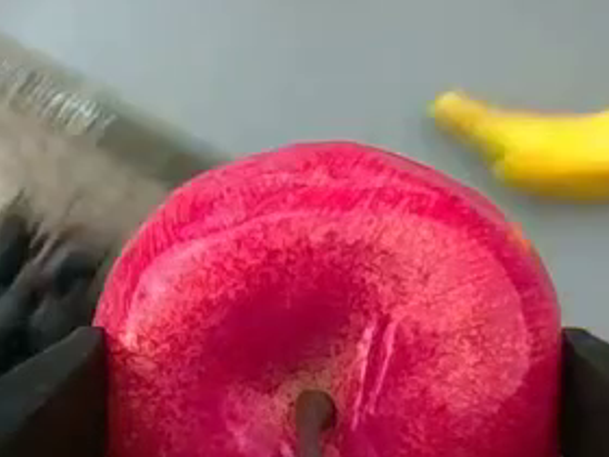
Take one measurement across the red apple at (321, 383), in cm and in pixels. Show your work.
Real size ≈ 6.2 cm
Edge pixels: (109, 383), (557, 383)
Size in the image = 557 − 109 = 448 px
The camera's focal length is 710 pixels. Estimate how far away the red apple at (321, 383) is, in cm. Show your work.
Depth = focal length × real size / size in the image = 710 × 6.2 / 448 = 9.8 cm
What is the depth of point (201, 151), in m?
0.349
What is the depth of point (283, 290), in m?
0.096
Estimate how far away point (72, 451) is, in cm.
8.7
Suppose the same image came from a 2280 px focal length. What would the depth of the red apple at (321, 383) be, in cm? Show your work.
Depth = focal length × real size / size in the image = 2280 × 6.2 / 448 = 31.6 cm
